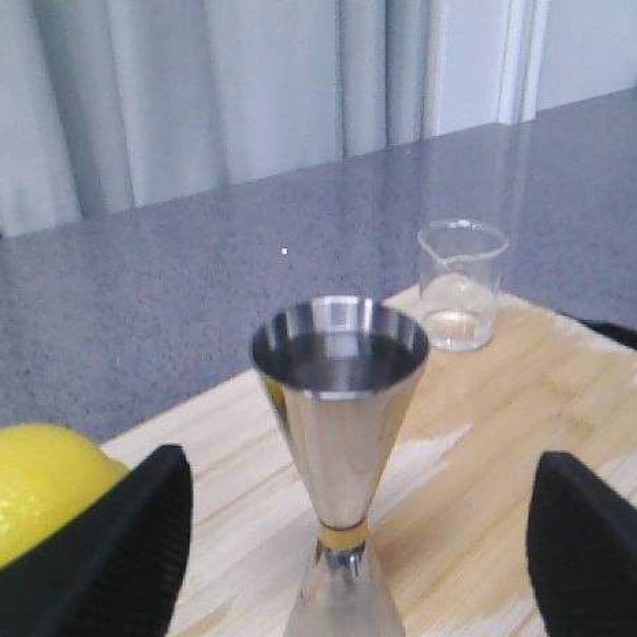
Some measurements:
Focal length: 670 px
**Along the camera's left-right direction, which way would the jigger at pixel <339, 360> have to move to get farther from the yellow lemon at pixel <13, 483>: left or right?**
Right.

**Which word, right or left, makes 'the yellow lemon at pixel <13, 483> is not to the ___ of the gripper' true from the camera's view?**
Right.

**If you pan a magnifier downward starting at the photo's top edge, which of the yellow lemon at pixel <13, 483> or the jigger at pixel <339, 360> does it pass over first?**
The jigger.

